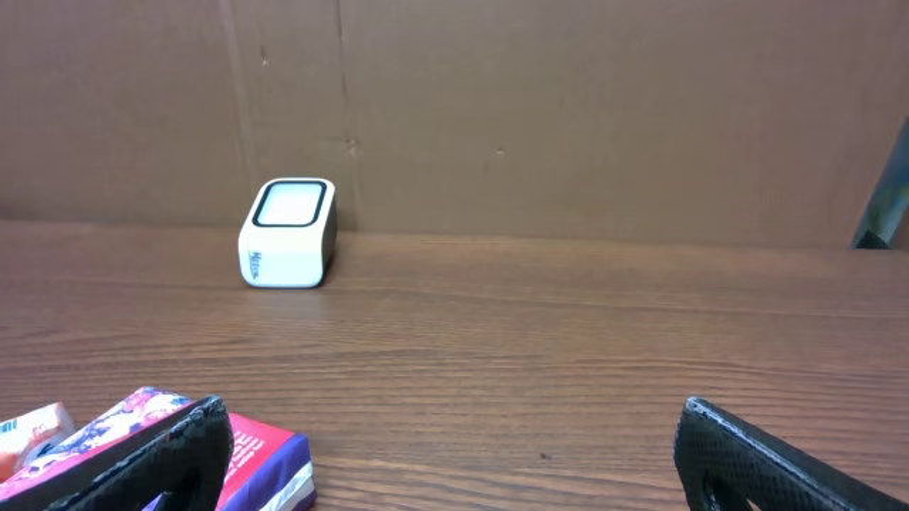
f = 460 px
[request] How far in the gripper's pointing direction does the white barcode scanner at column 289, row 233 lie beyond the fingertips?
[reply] 0.382 m
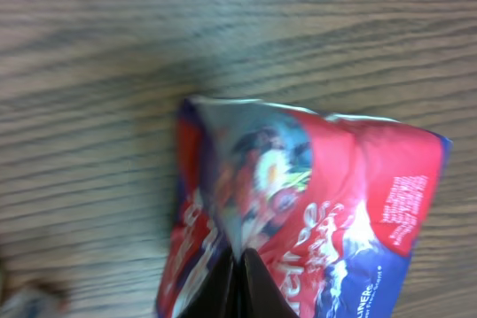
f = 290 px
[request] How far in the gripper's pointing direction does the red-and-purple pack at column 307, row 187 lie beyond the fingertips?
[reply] 0.030 m
